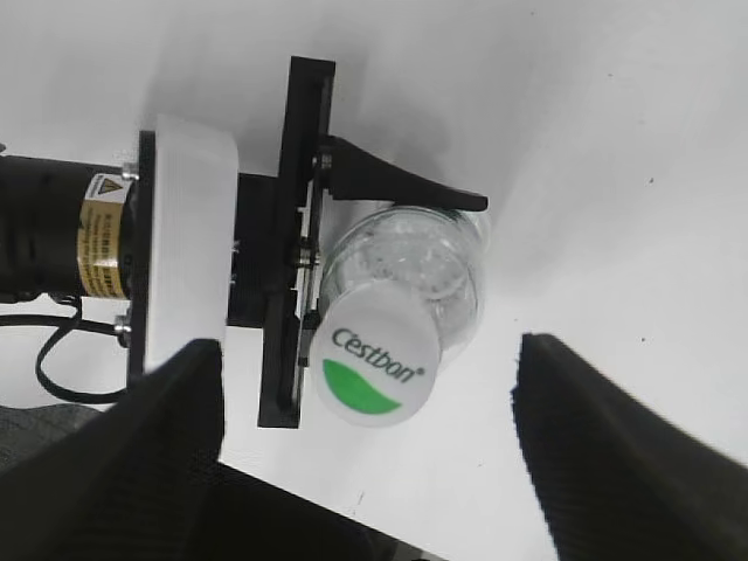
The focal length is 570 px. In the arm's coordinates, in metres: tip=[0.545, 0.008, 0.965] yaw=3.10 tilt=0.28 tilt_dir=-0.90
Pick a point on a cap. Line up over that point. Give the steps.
Cap: at (372, 359)
Where the gripper would land: (381, 354)
Error right in the image ≈ -0.002 m
Error up in the image ≈ -0.001 m
Image right, in the arm's axes = (cos(yaw), sin(yaw)) = (cos(3.10), sin(3.10)) = (-0.999, 0.042)
Image up, in the arm's axes = (-sin(yaw), cos(yaw)) = (-0.042, -0.999)
Move = error right × image right + error up × image up = -0.002 × (-0.999, 0.042) + (-0.001) × (-0.042, -0.999) = (0.002, 0.001) m
Goal = tip + move = (0.545, 0.008) + (0.002, 0.001) = (0.547, 0.009) m
Length of the move = √(0.002² + 0.001²) = 0.002 m
Lined up before the move (within 0.02 m)? 0.002 < 0.02, so yes
